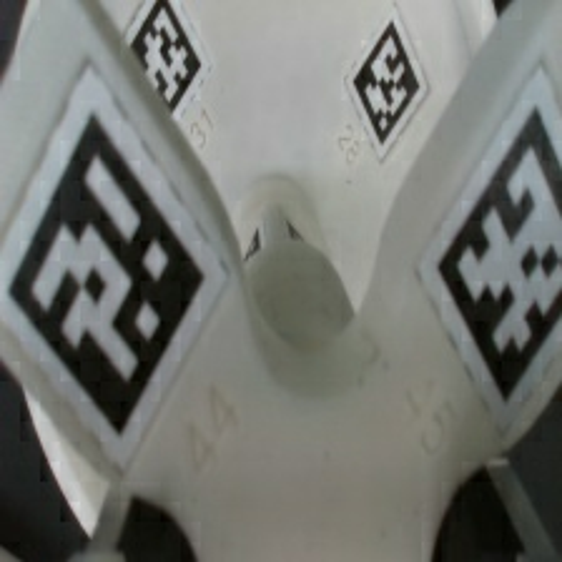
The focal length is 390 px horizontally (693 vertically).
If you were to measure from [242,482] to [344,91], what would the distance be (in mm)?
118

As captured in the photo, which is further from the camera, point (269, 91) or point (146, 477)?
point (269, 91)

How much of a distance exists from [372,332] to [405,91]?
114mm

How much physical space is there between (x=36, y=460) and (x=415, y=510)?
6.89 inches

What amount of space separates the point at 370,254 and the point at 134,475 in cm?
12.3

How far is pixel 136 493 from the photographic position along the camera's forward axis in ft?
0.209

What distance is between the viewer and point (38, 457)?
0.586 ft

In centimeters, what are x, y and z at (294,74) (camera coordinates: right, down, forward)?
(0.4, -4.5, 15.8)

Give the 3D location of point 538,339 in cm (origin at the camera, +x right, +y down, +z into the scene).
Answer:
(4.1, 0.6, 6.5)

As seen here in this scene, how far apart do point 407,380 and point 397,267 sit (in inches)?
0.41

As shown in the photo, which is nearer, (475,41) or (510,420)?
(510,420)

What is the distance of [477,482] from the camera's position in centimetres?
6.9

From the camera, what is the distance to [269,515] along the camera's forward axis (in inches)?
2.63

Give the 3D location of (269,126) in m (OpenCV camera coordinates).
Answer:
(-0.006, -0.034, 0.161)

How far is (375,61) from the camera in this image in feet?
0.524

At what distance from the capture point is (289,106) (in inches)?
6.31

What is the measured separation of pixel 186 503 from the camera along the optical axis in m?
0.065

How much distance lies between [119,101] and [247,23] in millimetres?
109

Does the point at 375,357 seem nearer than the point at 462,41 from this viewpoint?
Yes

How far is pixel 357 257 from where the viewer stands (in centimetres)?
16.9

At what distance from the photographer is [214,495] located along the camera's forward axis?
0.065m
